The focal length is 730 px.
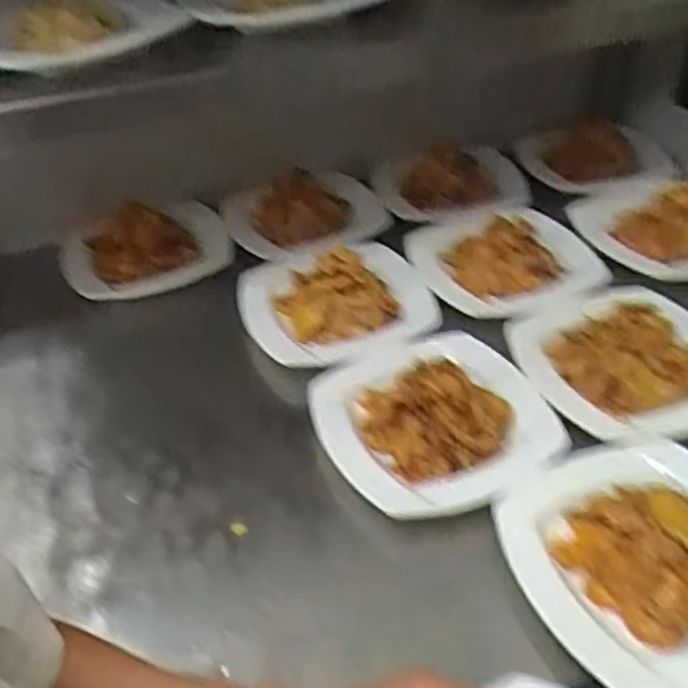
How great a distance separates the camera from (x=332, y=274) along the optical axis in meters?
0.757

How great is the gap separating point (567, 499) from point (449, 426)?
4.37 inches

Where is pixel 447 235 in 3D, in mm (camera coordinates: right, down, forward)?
(115, -121, 812)

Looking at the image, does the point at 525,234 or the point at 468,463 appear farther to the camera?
the point at 525,234

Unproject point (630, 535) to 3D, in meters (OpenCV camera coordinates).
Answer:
(0.210, 0.140, 0.531)

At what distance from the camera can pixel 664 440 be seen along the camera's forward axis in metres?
0.623

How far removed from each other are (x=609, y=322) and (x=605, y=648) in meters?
0.310

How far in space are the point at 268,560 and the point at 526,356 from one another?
0.312 metres

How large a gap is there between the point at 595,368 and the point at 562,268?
18.0 centimetres

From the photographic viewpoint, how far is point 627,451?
61.6cm

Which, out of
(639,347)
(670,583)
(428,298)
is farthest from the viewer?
(428,298)

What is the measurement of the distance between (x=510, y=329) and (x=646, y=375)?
0.454 ft

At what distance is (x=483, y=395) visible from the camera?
63.9 centimetres

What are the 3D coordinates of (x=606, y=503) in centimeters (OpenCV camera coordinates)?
(20.9, 12.7, 57.8)

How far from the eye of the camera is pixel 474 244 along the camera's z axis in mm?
807

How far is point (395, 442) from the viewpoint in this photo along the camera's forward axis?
654 millimetres

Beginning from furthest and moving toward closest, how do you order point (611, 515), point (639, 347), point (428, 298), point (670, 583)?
point (428, 298), point (639, 347), point (611, 515), point (670, 583)

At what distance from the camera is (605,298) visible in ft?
2.465

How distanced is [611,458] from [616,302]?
0.186 metres

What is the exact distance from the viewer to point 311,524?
23.85 inches

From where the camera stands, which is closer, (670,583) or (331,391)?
(670,583)

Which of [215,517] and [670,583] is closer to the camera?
[670,583]

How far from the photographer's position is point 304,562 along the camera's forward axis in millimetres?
596
